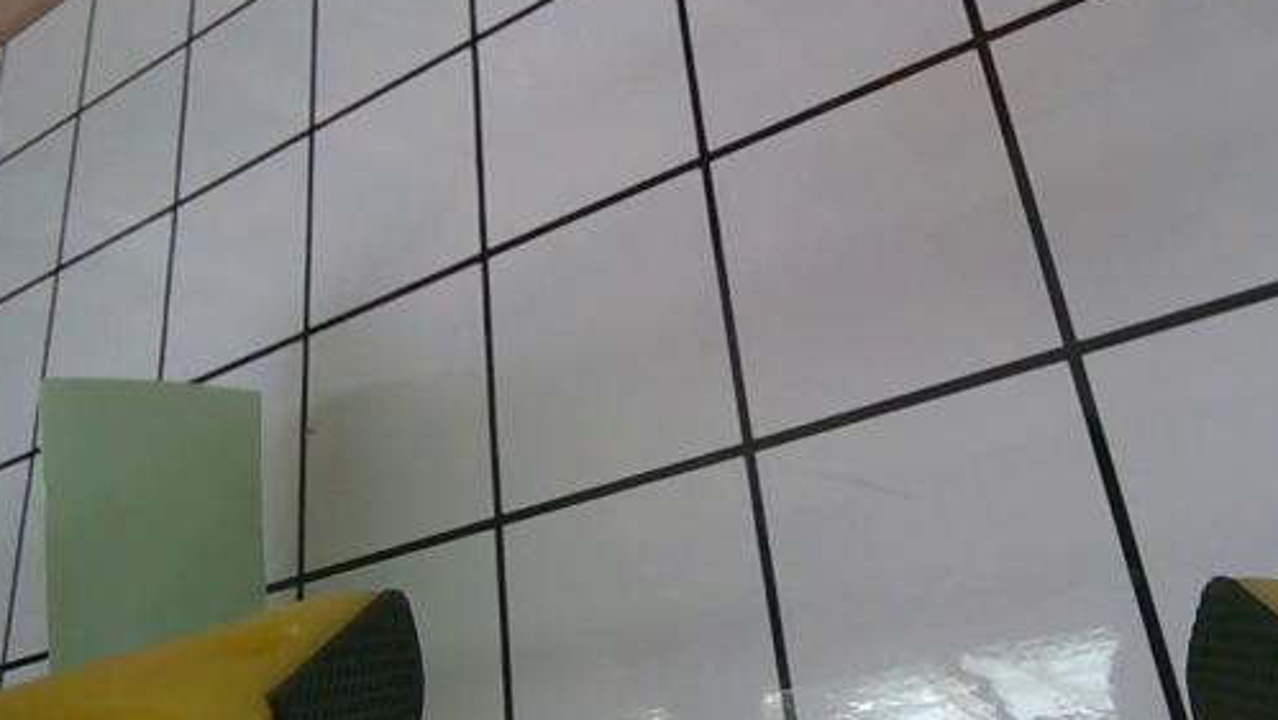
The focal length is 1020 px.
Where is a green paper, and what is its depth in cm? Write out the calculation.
Pixel: (152, 465)
Opposite edges: (46, 525), (259, 519)
Apparent size = √((259 − 46)² + (525 − 519)²) = 213 px
Real size ≈ 6.7 cm
Depth = focal length × real size ÷ apparent size = 1020 × 6.7 ÷ 213 = 32.1 cm
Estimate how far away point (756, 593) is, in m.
0.289
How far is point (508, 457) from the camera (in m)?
0.348
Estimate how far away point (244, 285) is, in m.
0.451
